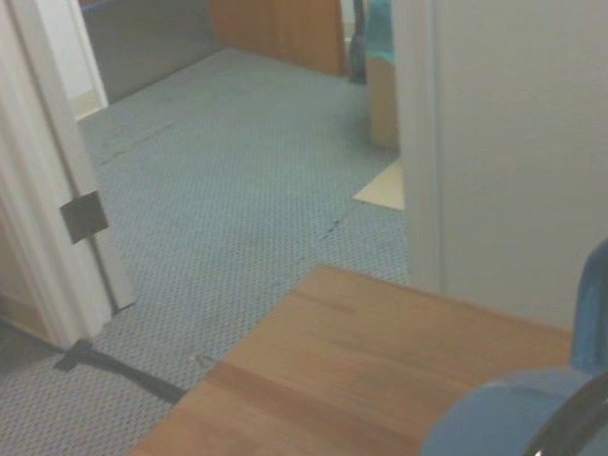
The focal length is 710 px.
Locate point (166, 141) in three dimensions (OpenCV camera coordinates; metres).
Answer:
(-0.462, -0.293, 2.367)

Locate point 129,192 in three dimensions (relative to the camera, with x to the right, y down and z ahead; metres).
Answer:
(-0.516, -0.104, 2.088)

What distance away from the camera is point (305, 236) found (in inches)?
70.54

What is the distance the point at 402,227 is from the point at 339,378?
135.9 centimetres

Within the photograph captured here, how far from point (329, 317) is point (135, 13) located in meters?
3.508

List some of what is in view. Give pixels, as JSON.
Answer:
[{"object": "mug", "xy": [551, 417]}]

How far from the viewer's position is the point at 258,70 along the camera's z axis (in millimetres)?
2833

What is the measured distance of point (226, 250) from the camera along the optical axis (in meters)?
1.780

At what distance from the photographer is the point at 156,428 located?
0.426 meters

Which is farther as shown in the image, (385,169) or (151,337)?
(385,169)

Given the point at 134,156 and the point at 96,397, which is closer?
the point at 96,397

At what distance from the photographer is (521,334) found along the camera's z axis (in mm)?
463

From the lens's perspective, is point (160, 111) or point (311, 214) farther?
point (160, 111)

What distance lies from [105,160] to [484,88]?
1.793m

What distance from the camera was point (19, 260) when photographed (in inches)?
56.14

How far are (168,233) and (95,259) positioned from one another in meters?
0.357

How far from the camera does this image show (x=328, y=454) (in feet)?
1.304

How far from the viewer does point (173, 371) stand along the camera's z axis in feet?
4.707
